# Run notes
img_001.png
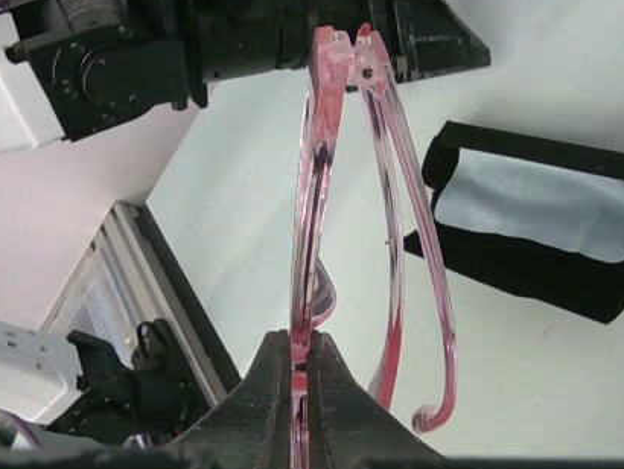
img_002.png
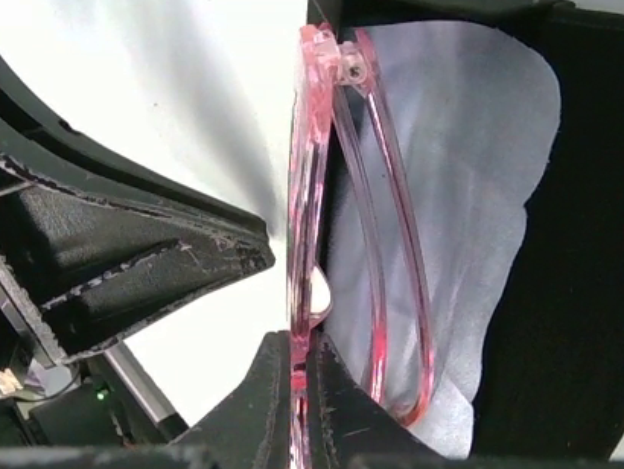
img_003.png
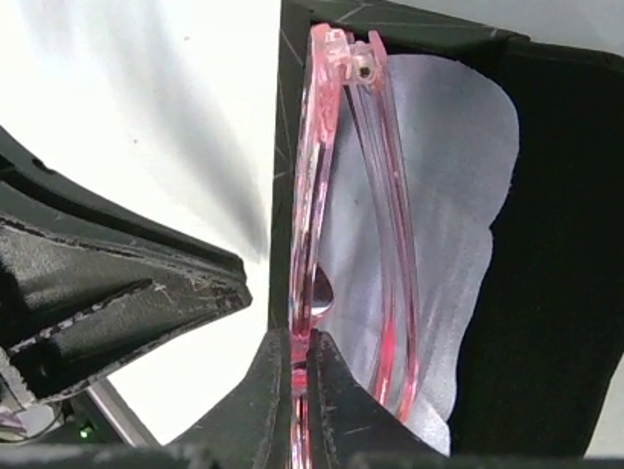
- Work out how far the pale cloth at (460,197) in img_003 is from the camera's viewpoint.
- about 6.1 in
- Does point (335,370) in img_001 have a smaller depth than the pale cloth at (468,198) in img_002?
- yes
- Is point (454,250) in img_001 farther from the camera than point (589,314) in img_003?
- yes
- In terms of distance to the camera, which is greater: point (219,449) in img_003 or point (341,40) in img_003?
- point (341,40) in img_003
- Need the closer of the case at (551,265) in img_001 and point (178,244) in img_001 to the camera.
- the case at (551,265) in img_001
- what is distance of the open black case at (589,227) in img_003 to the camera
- about 5.0 in
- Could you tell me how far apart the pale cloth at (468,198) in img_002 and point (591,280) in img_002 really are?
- about 1.5 in
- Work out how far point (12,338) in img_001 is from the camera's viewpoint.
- about 18.0 in
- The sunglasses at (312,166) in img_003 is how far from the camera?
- about 5.5 in
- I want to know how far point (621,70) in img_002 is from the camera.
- about 4.5 in
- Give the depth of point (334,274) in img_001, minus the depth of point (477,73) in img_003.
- 15.2 in
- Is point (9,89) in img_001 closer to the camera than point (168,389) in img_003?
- yes
